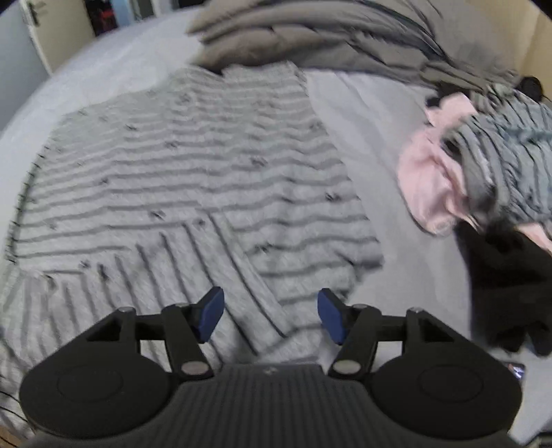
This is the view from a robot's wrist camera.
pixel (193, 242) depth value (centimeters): 25
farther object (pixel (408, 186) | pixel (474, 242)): pixel (408, 186)
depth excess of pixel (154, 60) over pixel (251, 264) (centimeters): 28
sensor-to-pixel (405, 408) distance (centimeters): 4
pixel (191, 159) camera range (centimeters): 31
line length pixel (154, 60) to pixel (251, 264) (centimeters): 65
